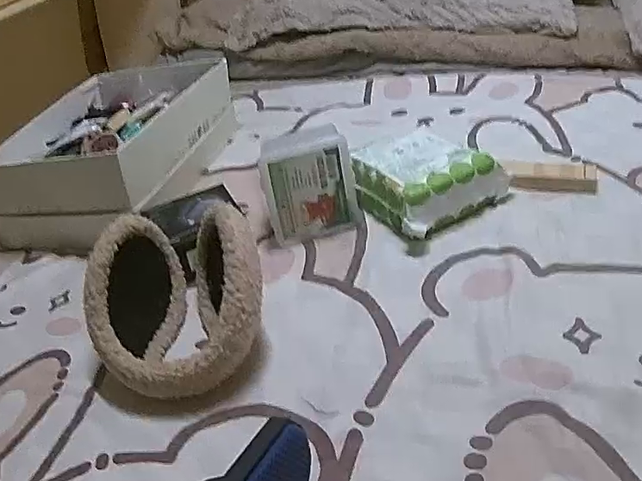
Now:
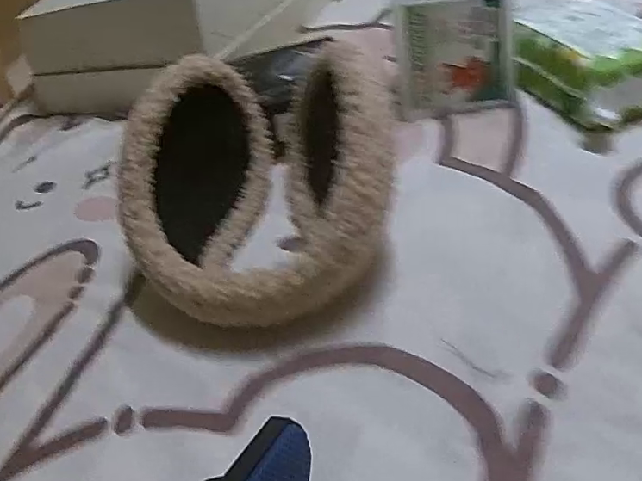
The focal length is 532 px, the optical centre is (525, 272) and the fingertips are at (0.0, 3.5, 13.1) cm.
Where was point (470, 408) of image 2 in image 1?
[316, 435]
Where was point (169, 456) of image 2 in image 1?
[135, 480]
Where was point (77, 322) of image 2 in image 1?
[61, 404]
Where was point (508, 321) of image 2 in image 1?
[342, 381]
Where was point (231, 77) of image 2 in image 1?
[152, 228]
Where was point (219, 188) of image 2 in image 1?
[152, 307]
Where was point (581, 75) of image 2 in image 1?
[399, 199]
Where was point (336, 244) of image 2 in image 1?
[226, 339]
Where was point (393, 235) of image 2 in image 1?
[266, 331]
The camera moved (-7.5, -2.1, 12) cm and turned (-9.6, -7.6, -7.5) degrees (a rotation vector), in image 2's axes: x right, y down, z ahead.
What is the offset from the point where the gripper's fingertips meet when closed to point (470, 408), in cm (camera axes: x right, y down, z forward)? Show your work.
In image 1: (316, 435)
Lens distortion: too large to triangulate
Estimated depth ≈ 20.7 cm
Right of the camera = (x - centre x) * depth / focal length = (470 - 525) * 20.7 / 532 = -2.1 cm
Down from the camera = (y - centre y) * depth / focal length = (408 - 272) * 20.7 / 532 = 5.3 cm
Offset = (right, down, depth) - fingertips = (-2.1, 5.3, 20.7) - (0.0, 3.5, 13.1) = (-2.1, 1.8, 7.6) cm
Is that point where the fingertips would close? no
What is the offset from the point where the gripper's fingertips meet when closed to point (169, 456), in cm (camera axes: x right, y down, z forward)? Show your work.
In image 1: (135, 480)
Lens distortion: too large to triangulate
Estimated depth ≈ 17.5 cm
Right of the camera ≈ -14.8 cm
Down from the camera ≈ 7.7 cm
Offset = (right, down, depth) - fingertips = (-14.8, 7.7, 17.5) - (0.0, 3.5, 13.1) = (-14.8, 4.2, 4.4) cm
Is that point where the fingertips would close? no
